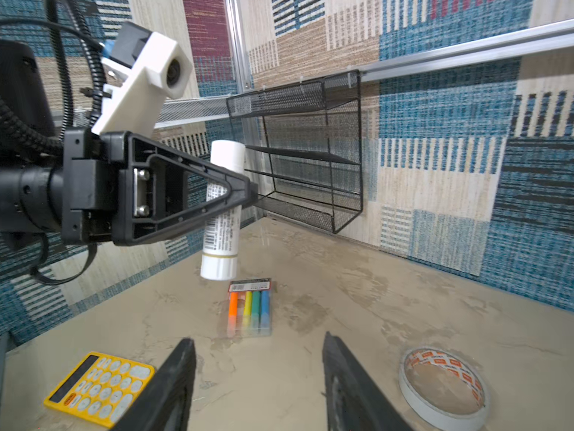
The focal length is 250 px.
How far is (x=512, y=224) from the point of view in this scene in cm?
49.4

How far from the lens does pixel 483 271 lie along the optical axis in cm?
54.5

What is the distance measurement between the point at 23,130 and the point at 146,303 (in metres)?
0.482

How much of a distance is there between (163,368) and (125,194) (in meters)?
0.109

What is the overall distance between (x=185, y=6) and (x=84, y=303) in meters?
0.767

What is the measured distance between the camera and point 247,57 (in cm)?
75.8

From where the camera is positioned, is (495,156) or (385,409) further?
(495,156)

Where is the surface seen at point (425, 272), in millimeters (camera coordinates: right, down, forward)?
(283, 111, 560)

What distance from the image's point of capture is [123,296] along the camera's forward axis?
56.6 centimetres

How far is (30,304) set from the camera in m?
0.507

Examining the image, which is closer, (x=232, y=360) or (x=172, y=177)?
(x=172, y=177)

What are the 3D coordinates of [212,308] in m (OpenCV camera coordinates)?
(-0.157, 0.178, 0.510)

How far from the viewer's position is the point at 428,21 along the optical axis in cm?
46.1

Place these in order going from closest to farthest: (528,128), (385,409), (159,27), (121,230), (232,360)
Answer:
(385,409) → (121,230) → (232,360) → (528,128) → (159,27)

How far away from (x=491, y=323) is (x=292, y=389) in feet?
1.084

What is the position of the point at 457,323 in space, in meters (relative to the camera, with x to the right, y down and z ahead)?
(0.271, 0.163, 0.442)

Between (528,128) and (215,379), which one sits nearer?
(215,379)

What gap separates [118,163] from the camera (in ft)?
0.473

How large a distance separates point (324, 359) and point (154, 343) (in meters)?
0.455

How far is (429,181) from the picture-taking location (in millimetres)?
559

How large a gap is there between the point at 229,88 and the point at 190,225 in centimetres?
73.5

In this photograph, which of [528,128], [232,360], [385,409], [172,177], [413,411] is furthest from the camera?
[528,128]

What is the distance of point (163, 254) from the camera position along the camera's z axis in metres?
0.714
